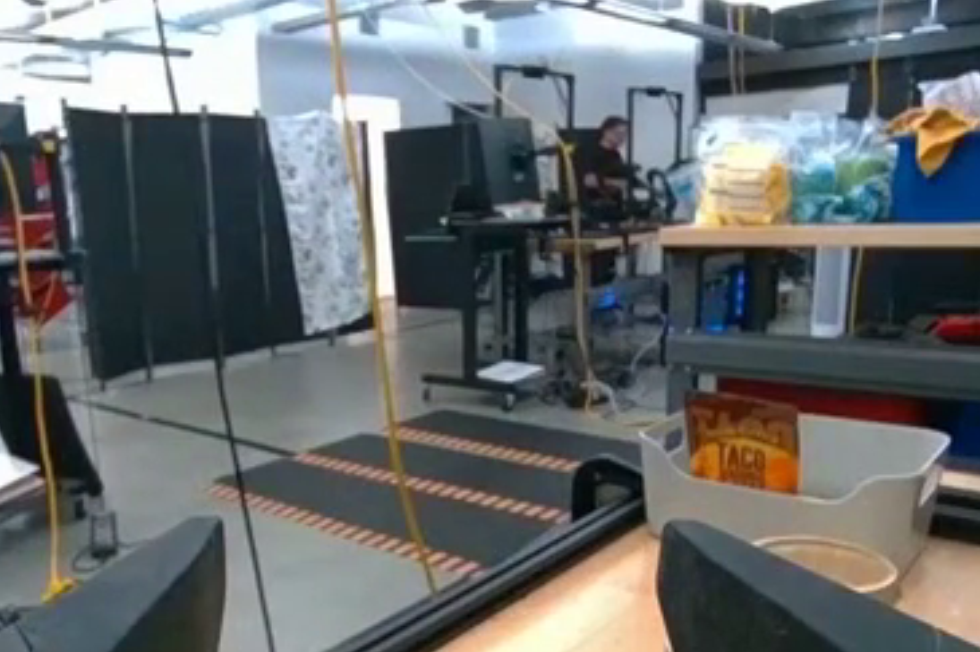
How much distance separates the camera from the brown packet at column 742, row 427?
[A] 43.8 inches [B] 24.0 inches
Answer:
[B]
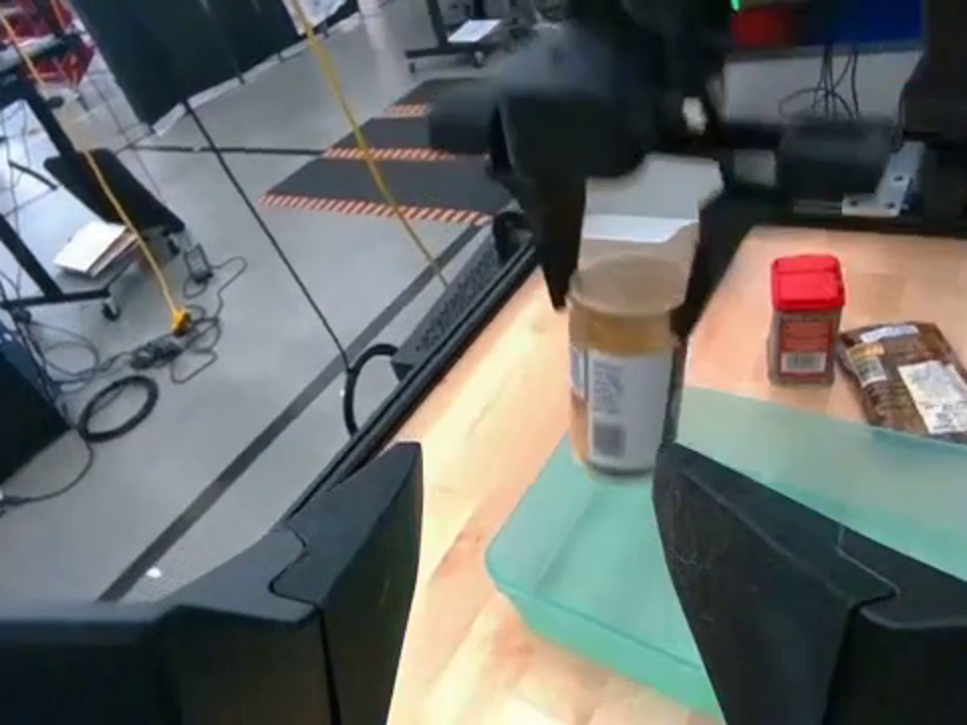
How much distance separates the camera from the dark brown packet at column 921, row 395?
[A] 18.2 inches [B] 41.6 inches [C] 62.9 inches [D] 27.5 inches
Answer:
[A]
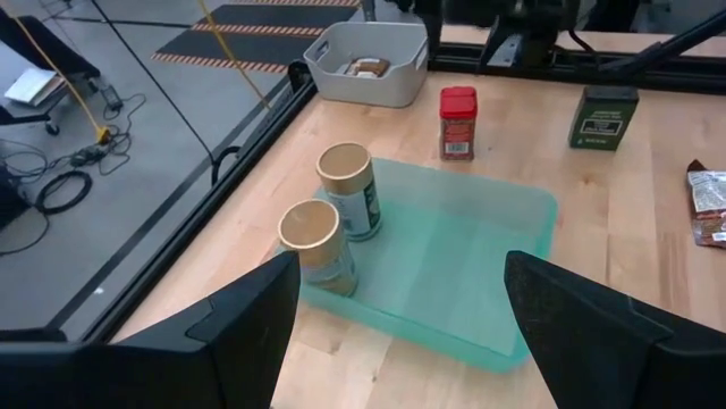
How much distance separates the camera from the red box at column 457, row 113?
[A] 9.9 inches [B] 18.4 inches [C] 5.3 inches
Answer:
[B]
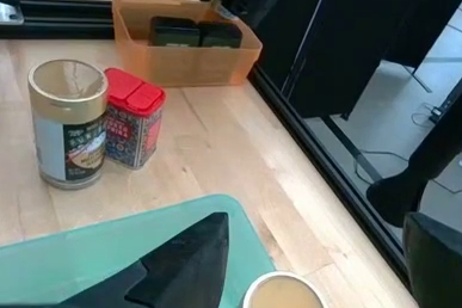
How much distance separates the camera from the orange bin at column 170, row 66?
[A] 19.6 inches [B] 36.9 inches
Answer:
[A]
